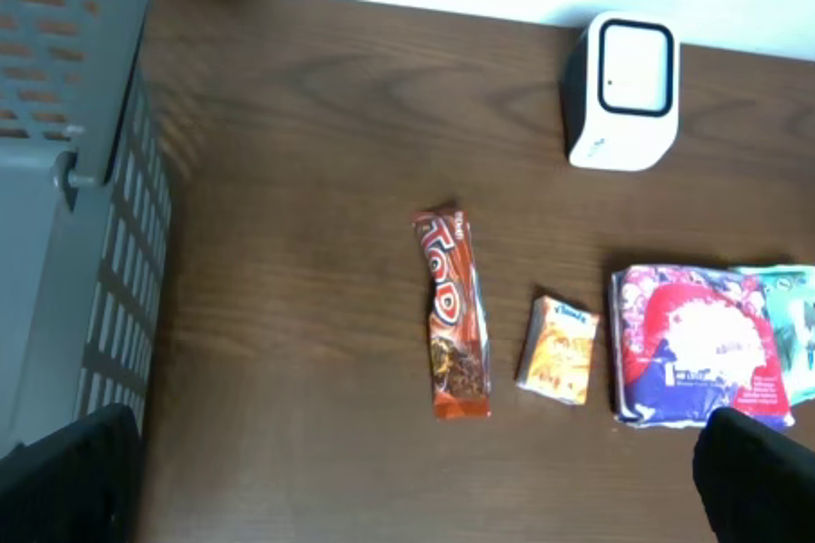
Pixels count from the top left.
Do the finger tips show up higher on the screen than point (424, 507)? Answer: Yes.
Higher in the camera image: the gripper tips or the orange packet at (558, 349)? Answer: In the camera image, the orange packet at (558, 349) appears higher than the gripper tips.
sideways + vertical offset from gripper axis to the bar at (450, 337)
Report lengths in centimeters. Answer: It's 2.8 centimeters to the right and 20.2 centimeters down in the gripper's frame.
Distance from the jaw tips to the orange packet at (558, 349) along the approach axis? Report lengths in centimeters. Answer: The orange packet at (558, 349): 29.9 centimeters.
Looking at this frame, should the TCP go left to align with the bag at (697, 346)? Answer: no
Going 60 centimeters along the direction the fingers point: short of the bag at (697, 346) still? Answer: no
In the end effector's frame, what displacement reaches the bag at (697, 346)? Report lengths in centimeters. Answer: The fingertips will meet the bag at (697, 346) after a gripper-frame move of 21.7 centimeters to the right, 20.2 centimeters down and 29.2 centimeters forward.
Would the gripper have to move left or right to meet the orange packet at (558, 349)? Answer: The answer is right.
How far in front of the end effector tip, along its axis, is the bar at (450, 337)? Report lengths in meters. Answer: The bar at (450, 337): 0.303 meters.
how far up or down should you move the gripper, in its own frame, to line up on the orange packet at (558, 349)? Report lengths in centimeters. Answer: Move 21.0 centimeters down.
